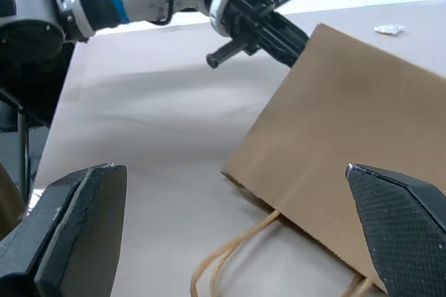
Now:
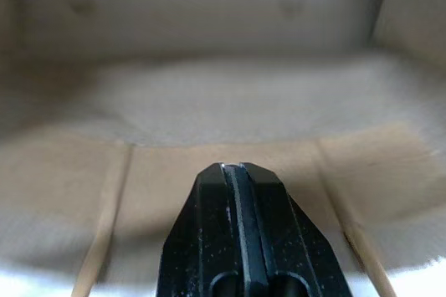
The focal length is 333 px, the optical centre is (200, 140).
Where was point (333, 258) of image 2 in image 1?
on the gripper
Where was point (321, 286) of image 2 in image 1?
on the gripper
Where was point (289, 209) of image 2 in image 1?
on the gripper
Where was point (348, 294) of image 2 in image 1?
on the gripper
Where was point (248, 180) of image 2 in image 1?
on the gripper
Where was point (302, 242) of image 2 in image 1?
on the gripper
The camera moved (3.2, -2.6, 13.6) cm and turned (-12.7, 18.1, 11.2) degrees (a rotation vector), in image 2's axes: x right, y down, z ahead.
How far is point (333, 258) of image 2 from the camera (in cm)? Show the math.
Same point in image 1: it moves with the camera, so can't triangulate
Depth: about 6.2 cm
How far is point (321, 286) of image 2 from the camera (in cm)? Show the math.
Same point in image 1: it moves with the camera, so can't triangulate
Depth: about 5.7 cm
